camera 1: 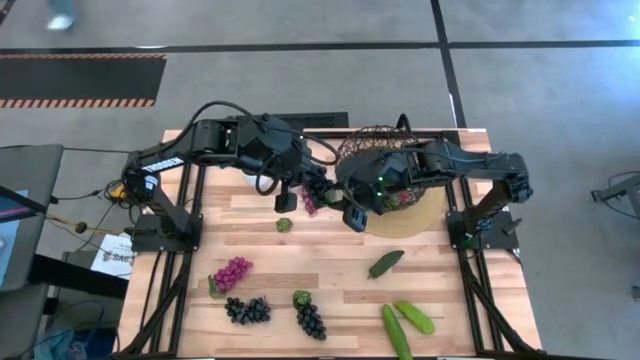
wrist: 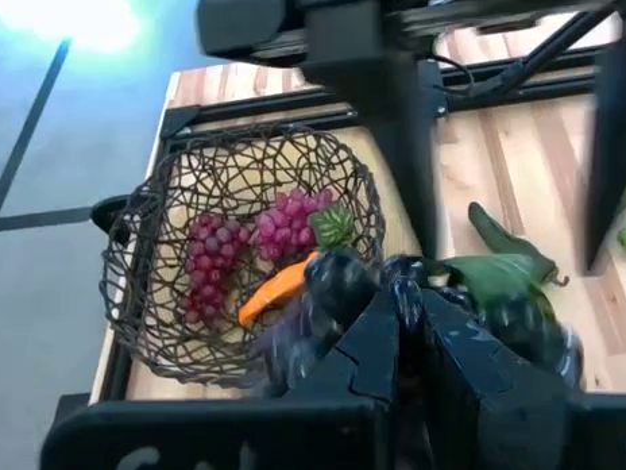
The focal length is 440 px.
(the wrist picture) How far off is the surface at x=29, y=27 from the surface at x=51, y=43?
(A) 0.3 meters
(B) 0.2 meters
A
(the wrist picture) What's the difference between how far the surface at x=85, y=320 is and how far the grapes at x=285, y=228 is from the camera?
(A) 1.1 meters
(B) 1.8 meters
A
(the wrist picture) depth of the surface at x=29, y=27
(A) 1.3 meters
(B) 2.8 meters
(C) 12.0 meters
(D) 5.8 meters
B
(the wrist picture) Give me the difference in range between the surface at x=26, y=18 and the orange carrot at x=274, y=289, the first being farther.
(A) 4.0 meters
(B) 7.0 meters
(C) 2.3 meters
C
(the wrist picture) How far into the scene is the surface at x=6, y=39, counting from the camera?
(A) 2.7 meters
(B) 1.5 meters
A
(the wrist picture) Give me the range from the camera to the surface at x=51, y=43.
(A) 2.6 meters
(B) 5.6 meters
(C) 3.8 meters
A
